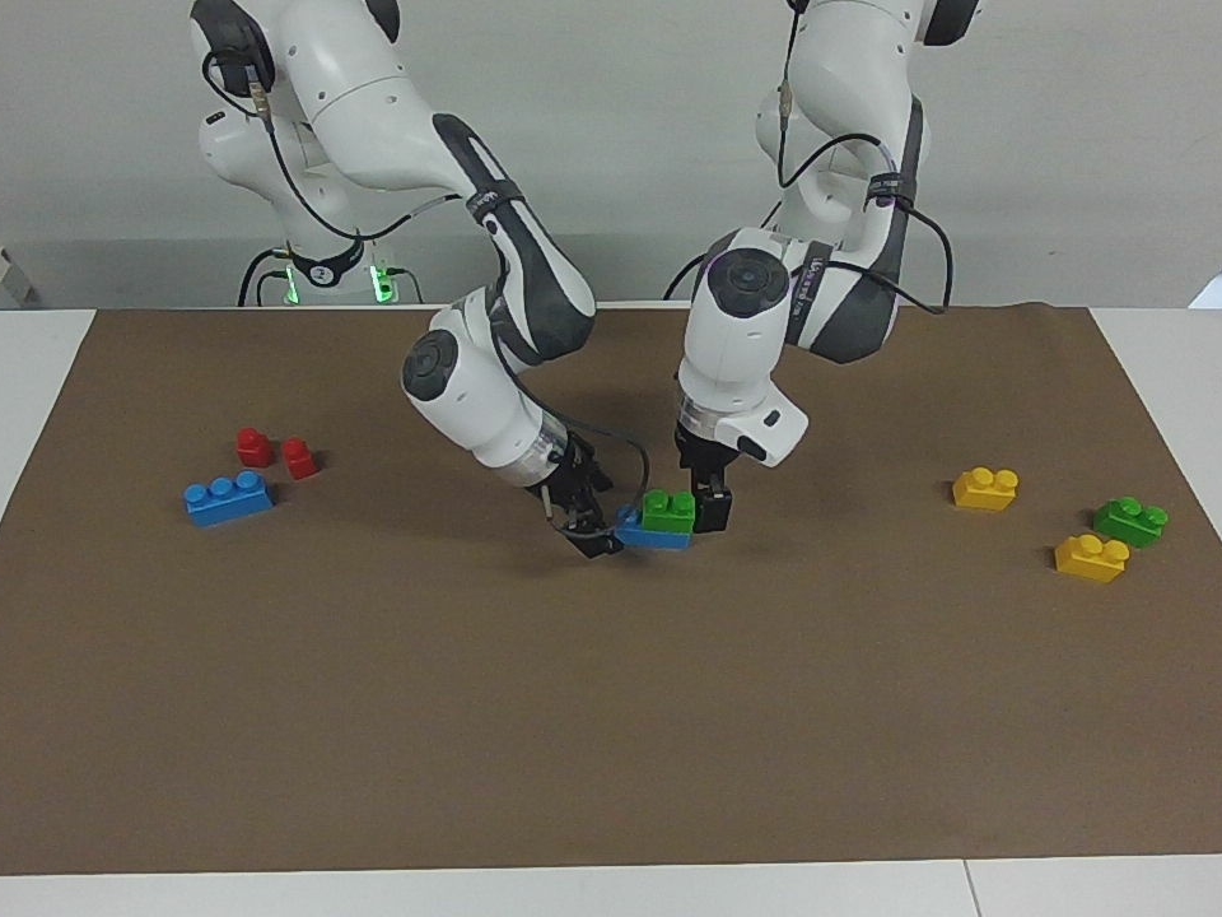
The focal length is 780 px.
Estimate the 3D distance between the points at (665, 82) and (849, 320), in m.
1.121
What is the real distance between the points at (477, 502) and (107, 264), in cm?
145.4
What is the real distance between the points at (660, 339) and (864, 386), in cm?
31.2
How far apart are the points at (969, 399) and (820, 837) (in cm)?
67.2
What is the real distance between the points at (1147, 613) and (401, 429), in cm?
98.5
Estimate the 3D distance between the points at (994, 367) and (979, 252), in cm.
101.4
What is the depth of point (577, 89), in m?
1.617
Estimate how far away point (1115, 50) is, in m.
1.591
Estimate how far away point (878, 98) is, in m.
0.717
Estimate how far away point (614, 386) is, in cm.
114.7
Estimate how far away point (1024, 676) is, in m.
0.904
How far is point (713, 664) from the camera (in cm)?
90.6
